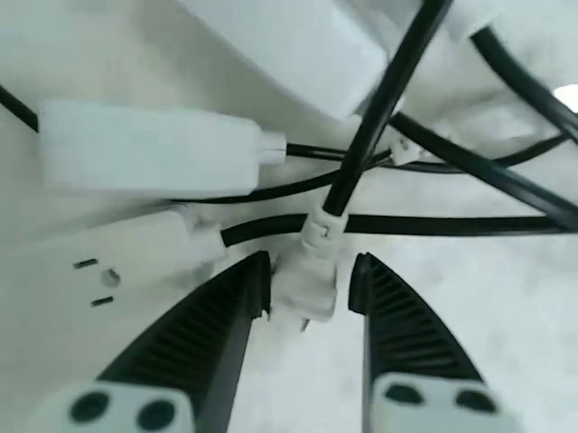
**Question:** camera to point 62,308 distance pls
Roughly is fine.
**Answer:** Its depth is about 12 cm.

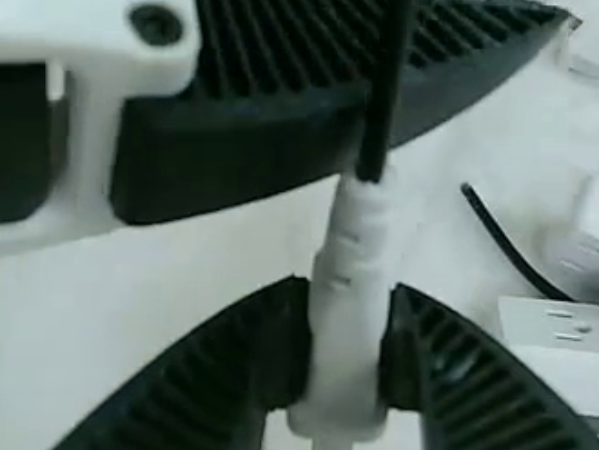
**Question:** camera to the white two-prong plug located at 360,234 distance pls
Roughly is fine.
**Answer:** Its depth is about 12 cm.

